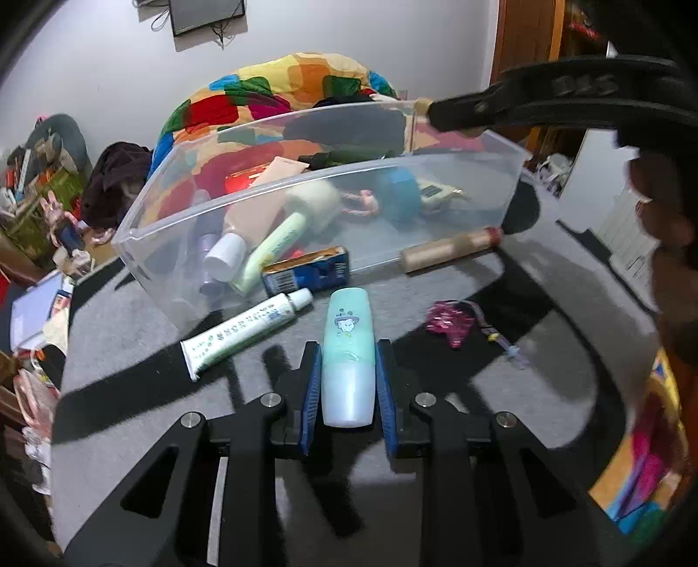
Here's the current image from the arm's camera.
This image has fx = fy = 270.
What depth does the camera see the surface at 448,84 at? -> 163.8 centimetres
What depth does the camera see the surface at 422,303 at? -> 15.3 centimetres
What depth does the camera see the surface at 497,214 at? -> 17.6 centimetres
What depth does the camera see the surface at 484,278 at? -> 16.3 centimetres
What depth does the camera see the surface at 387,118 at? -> 24.4 centimetres
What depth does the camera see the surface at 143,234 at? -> 9.6 centimetres
